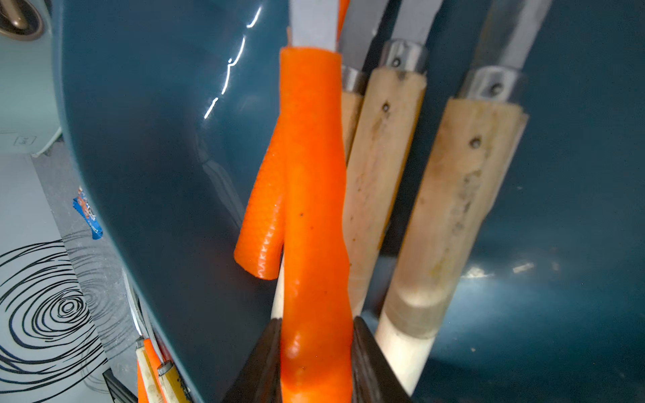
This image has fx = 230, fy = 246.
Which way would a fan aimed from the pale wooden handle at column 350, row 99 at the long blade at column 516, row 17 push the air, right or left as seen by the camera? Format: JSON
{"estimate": "right"}
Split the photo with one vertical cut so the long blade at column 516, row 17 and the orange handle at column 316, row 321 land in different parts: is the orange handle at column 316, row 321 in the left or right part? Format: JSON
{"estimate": "left"}
